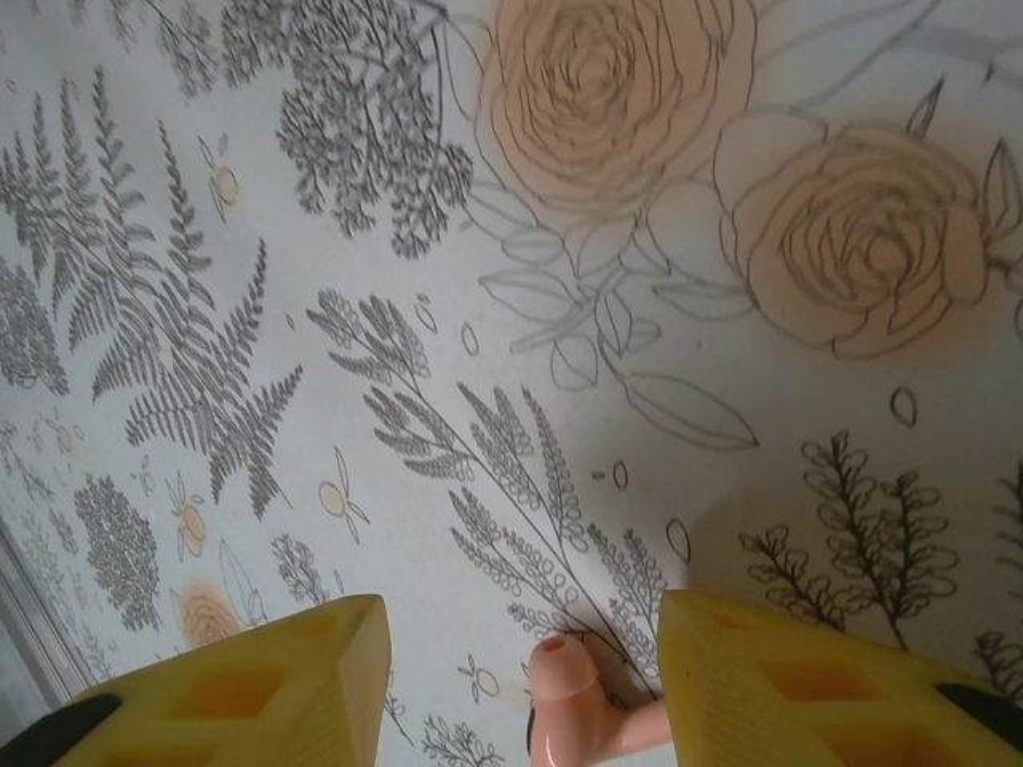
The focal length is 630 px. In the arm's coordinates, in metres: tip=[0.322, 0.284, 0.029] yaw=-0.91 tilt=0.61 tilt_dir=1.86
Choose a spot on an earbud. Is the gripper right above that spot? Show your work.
Earbud: pixel (561, 697)
Spot straight below the gripper: (578, 569)
Gap right in the picture ≈ 0.002 m
Gap up in the picture ≈ -0.020 m
Picture right, in the arm's axes = (cos(yaw), sin(yaw)) = (cos(-0.91), sin(-0.91)) = (0.614, -0.790)
Picture up, in the arm's axes = (-sin(yaw), cos(yaw)) = (0.790, 0.614)
Move = gap right · picture right + gap up · picture up = 0.002 · (0.614, -0.790) + (-0.020) · (0.790, 0.614) = (-0.015, -0.014) m
New position = tip + move = (0.322, 0.284) + (-0.015, -0.014) = (0.307, 0.270) m
Distance to move = √((-0.015)² + (-0.014)²) = 0.021 m
Lined up (within 0.02 m)? 0.021 ≥ 0.02, so no
